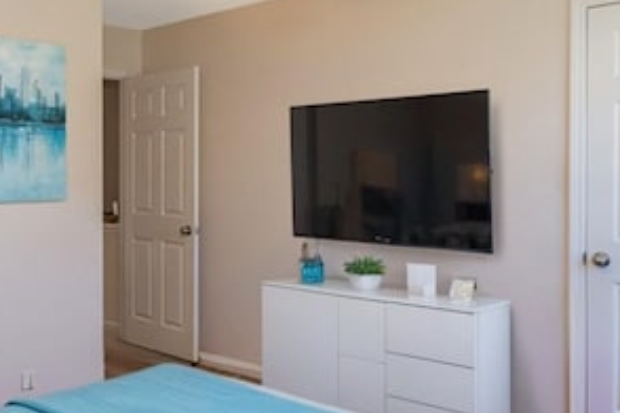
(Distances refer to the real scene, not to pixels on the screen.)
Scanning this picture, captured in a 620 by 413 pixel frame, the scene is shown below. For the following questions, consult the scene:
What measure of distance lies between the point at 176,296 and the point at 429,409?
226 cm

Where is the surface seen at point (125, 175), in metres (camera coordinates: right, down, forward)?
(-1.41, -0.23, 5.51)

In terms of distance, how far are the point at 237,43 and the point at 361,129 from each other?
4.04 feet

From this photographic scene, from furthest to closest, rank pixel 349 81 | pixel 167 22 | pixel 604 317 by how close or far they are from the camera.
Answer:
pixel 167 22
pixel 349 81
pixel 604 317

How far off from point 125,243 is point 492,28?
316 centimetres

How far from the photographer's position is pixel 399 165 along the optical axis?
152 inches

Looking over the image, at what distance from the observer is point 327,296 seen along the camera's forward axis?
12.6 ft

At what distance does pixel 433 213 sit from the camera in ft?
12.3

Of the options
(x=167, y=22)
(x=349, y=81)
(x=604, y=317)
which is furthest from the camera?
(x=167, y=22)

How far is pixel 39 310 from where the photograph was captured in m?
3.75

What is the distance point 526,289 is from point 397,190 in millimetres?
774

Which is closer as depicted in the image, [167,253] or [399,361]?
[399,361]

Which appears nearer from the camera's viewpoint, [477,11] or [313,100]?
[477,11]

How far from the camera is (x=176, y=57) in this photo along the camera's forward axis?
5154 millimetres

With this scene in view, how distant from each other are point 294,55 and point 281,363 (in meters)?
1.81

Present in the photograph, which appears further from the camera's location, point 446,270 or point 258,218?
point 258,218

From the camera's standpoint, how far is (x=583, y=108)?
340 centimetres

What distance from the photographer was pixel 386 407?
11.9 feet

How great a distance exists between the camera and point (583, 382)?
346 centimetres

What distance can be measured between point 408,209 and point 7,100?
6.90 feet

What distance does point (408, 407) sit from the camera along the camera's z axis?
11.7 ft

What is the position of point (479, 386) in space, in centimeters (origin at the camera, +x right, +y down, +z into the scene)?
(73, 79, 338)

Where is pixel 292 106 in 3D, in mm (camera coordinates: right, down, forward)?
(-117, -604, 4456)
